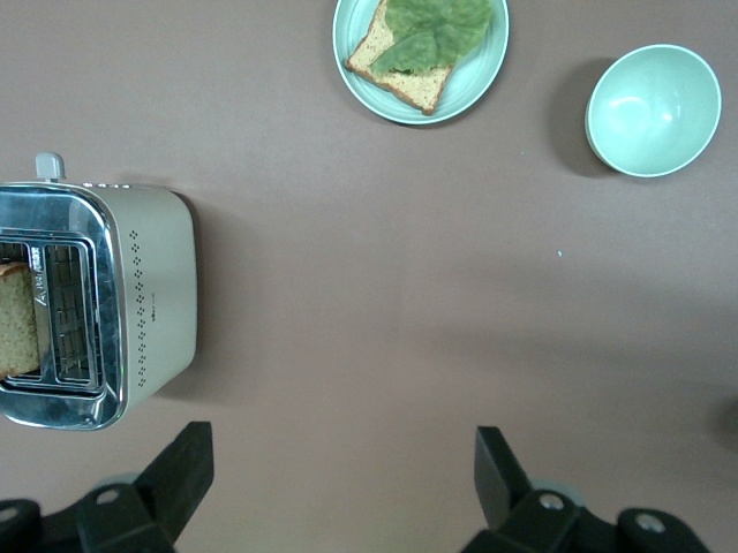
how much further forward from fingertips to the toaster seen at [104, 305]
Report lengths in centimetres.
27.0 cm.

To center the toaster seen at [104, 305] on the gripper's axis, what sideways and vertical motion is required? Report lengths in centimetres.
25.1 cm left, then 1.5 cm up.

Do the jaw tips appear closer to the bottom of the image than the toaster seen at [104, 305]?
Yes.

